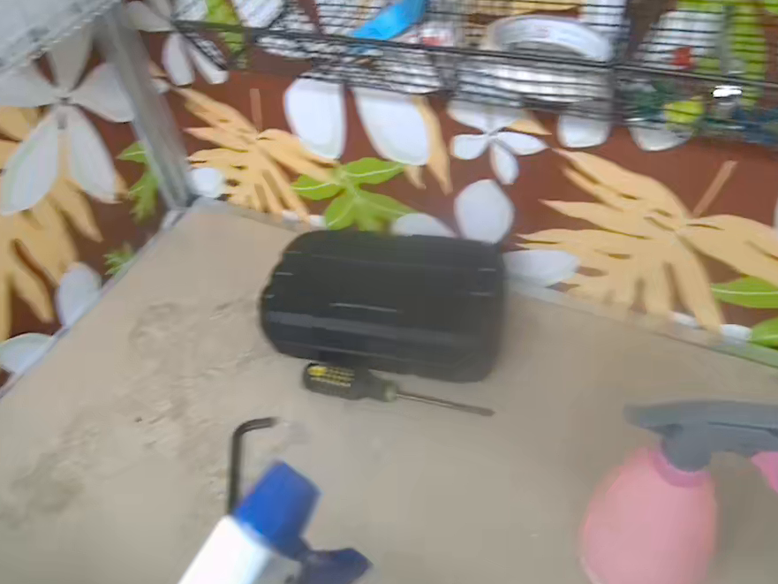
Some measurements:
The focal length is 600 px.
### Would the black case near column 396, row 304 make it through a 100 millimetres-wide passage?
no

